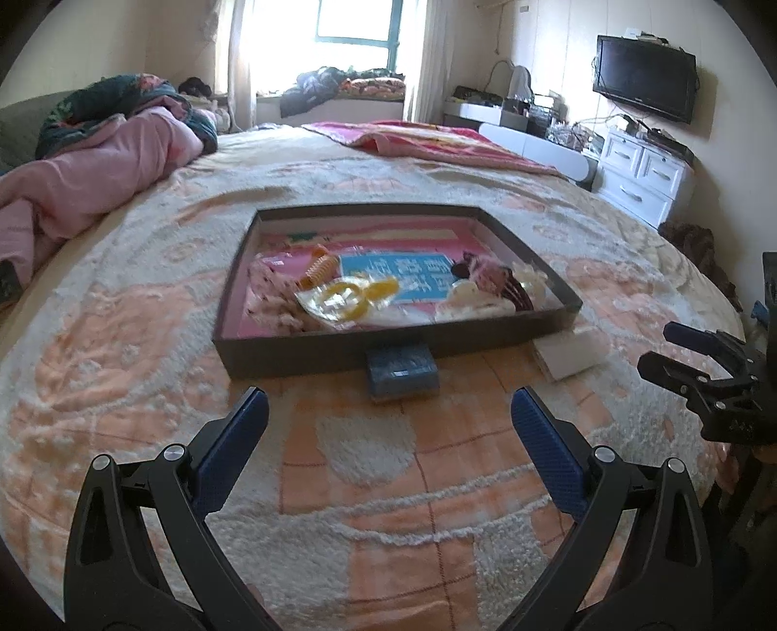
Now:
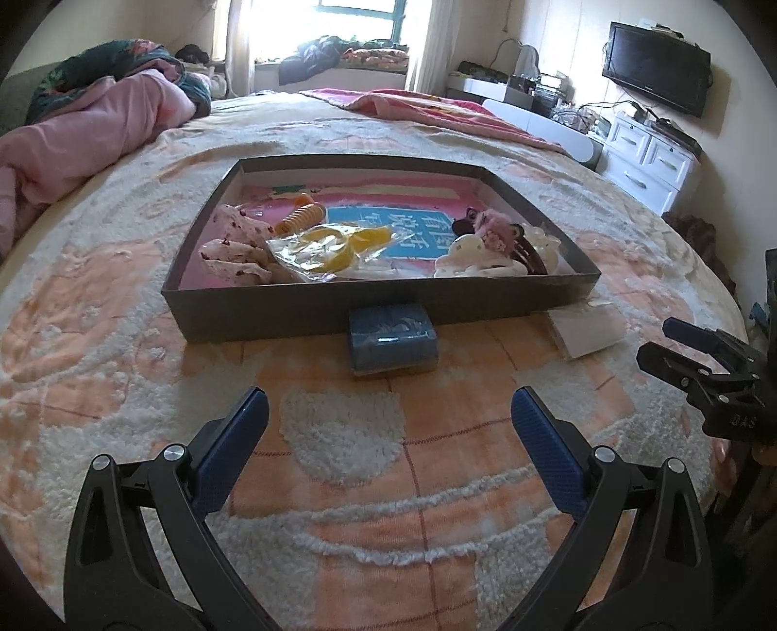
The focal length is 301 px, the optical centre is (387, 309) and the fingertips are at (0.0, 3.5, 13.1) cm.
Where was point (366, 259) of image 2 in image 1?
[379, 306]
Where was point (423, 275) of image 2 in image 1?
[426, 320]
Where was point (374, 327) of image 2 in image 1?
[387, 364]
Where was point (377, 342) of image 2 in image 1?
[390, 375]
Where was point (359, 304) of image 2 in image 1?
[375, 345]
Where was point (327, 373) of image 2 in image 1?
[352, 401]
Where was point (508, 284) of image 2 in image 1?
[498, 322]
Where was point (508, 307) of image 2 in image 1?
[499, 340]
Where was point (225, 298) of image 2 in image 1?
[266, 344]
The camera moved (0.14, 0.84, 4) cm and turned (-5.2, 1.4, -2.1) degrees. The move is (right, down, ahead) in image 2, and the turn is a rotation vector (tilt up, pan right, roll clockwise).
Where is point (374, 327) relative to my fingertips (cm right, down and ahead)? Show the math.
Same point in image 1: (387, 364)
Lens distortion: small
With the camera's turn undone = (387, 364) rotated by (5.2, -1.4, 2.1) degrees = (378, 336)
Disparity in y = 336 - 327 = 9 px, too small to triangulate
Estimated depth: about 14.4 cm
Right of the camera = (x - centre x) * depth / focal length = (374 - 387) * 14.4 / 301 = -0.6 cm
Down from the camera = (y - centre y) * depth / focal length = (327 - 309) * 14.4 / 301 = 0.9 cm
Offset = (right, down, depth) - fingertips = (-0.6, 0.9, 14.4) - (0.0, 3.5, 13.1) = (-0.6, -2.6, 1.3) cm
Between the fingers? no
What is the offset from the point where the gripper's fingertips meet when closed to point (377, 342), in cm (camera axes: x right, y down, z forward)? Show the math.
Same point in image 1: (390, 375)
Lens distortion: small
With the camera's turn undone = (390, 375) rotated by (5.2, -1.4, 2.1) degrees = (381, 347)
Disparity in y = 347 - 342 = 5 px, too small to triangulate
Estimated depth: about 13.8 cm
Right of the camera = (x - centre x) * depth / focal length = (377 - 387) * 13.8 / 301 = -0.5 cm
Down from the camera = (y - centre y) * depth / focal length = (342 - 309) * 13.8 / 301 = 1.5 cm
Offset = (right, down, depth) - fingertips = (-0.5, 1.5, 13.8) - (0.0, 3.5, 13.1) = (-0.5, -2.0, 0.7) cm
Between the fingers? maybe
